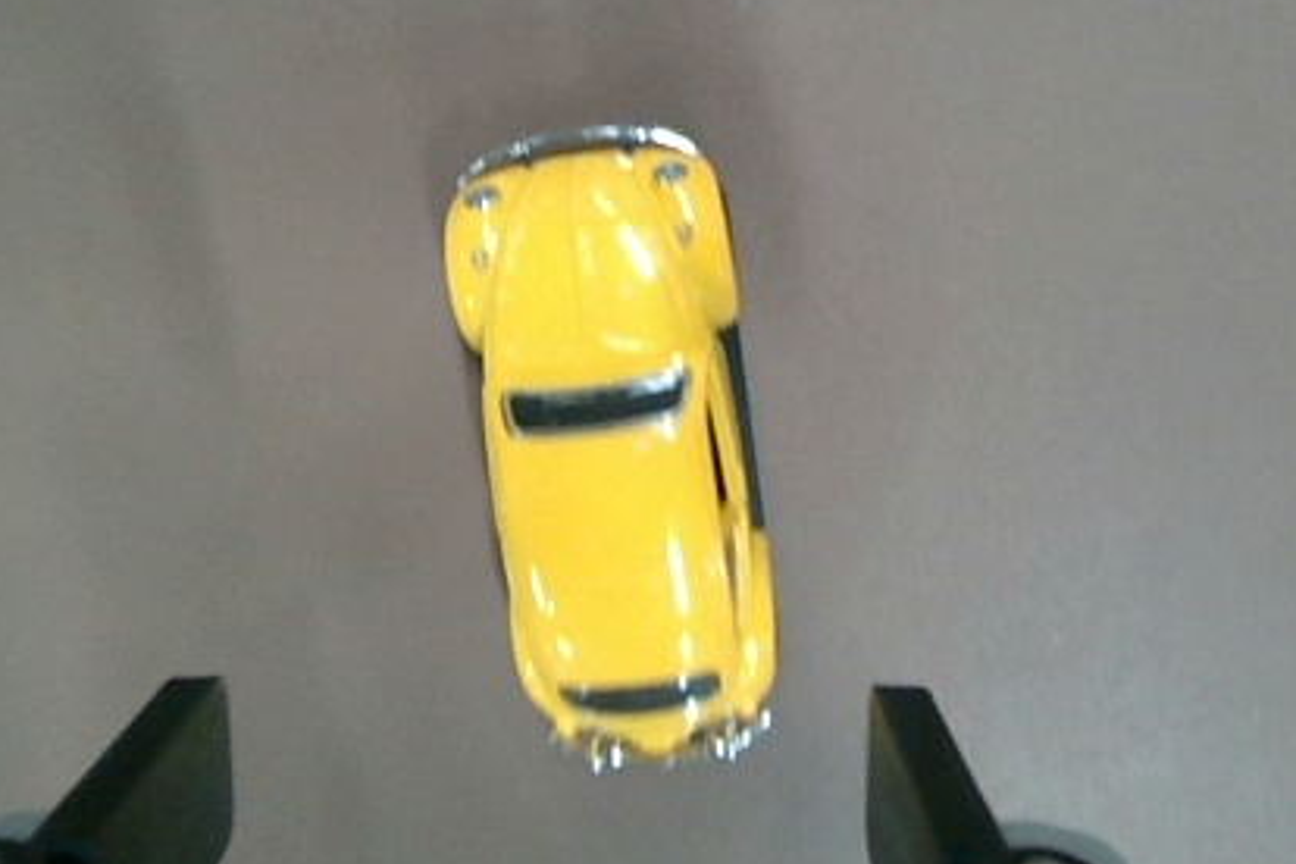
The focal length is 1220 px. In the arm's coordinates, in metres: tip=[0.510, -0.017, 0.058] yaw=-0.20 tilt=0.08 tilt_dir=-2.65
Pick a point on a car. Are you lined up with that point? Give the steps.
Car: pixel (608, 480)
Where the gripper would land: (581, 625)
Offset right in the image ≈ 0.004 m
Offset up in the image ≈ 0.024 m
Image right, in the arm's axes = (cos(yaw), sin(yaw)) = (cos(-0.20), sin(-0.20)) = (0.980, -0.199)
Image up, in the arm's axes = (-sin(yaw), cos(yaw)) = (0.199, 0.980)
Move = offset right × image right + offset up × image up = 0.004 × (0.980, -0.199) + 0.024 × (0.199, 0.980) = (0.009, 0.023) m
Goal = tip + move = (0.510, -0.017) + (0.009, 0.023) = (0.519, 0.006) m
Length of the move = √(0.009² + 0.023²) = 0.025 m
Lined up (within 0.02 m)? 0.025 ≥ 0.02, so no
